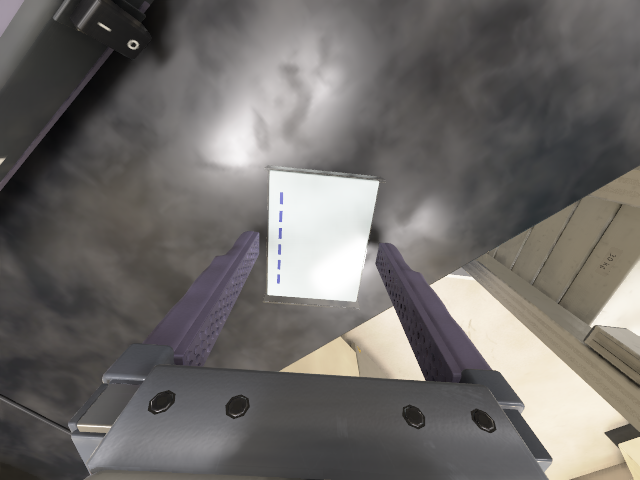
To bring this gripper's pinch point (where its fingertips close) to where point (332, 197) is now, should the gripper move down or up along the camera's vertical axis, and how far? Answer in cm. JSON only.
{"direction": "up", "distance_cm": 3.4}

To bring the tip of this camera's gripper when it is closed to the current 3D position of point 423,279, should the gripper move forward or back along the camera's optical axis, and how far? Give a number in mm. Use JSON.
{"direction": "back", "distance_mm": 43}

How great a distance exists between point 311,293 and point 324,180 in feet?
0.288

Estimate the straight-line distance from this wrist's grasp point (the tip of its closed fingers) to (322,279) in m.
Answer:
0.031

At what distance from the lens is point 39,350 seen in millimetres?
223

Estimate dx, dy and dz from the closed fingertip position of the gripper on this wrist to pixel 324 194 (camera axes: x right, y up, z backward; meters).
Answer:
(0.004, 0.036, 0.008)

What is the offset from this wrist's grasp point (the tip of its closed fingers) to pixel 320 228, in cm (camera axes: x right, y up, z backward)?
(0.1, 1.4, -0.2)

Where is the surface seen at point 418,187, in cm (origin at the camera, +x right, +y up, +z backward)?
(6.7, 3.6, -16.6)

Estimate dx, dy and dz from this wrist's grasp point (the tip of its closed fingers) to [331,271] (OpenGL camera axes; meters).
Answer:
(0.009, -0.018, -0.015)

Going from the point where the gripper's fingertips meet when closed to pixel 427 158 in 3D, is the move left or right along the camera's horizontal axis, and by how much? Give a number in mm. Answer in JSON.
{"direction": "right", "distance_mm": 71}

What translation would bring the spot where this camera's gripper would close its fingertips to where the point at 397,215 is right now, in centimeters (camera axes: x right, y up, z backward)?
(5.6, 2.3, -0.6)

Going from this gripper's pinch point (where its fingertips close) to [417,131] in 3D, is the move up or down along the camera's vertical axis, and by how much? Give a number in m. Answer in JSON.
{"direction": "up", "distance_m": 0.073}

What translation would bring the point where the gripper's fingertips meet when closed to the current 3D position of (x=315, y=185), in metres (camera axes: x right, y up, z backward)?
(-0.002, 0.041, 0.010)

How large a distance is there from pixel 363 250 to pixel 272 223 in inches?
2.66

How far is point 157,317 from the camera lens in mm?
208

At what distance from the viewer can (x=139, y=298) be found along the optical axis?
0.658 ft

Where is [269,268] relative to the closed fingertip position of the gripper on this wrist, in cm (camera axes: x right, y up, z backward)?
(-3.7, -1.6, -1.4)

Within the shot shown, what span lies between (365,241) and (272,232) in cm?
6.6

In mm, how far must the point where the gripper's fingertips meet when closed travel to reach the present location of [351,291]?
48

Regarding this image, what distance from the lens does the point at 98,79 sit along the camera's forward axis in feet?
0.460
